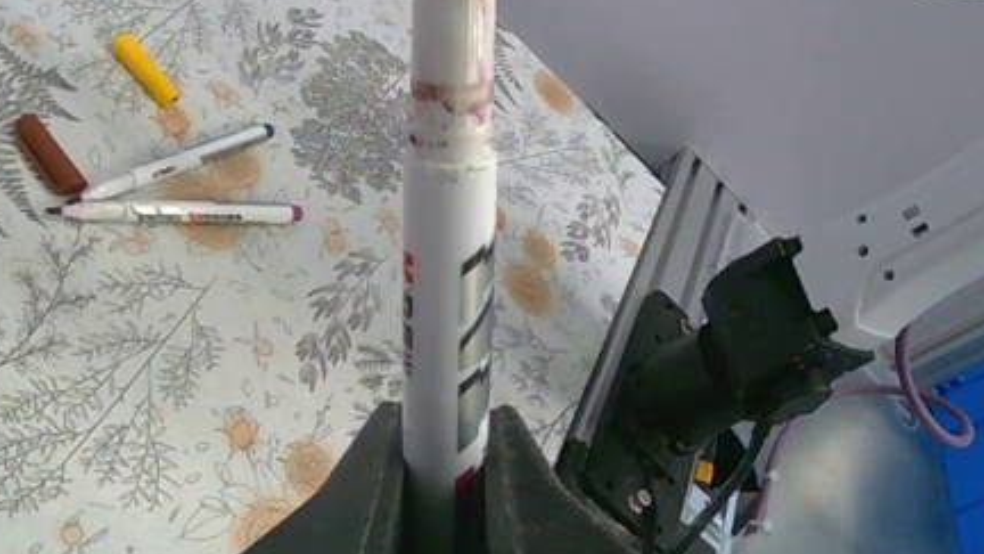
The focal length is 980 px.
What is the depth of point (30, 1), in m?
0.488
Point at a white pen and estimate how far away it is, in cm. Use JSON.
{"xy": [247, 137], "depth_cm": 52.4}
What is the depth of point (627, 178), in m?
0.777
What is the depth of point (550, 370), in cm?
59.6
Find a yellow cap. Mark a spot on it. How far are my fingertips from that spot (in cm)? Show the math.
Where the fingertips would meet: at (444, 418), depth ≈ 14.9 cm
Yellow cap: at (126, 46), depth ≈ 50.3 cm
Ahead = object depth - fingertip depth = 50.3 - 14.9 = 35.4 cm
Right of the fingertips ≈ -17.0 cm
Down from the fingertips ≈ -14.4 cm
Straight-line distance = √(ahead² + right² + down²) = √(35.4² + (-17.0)² + (-14.4)²) = 41.8 cm
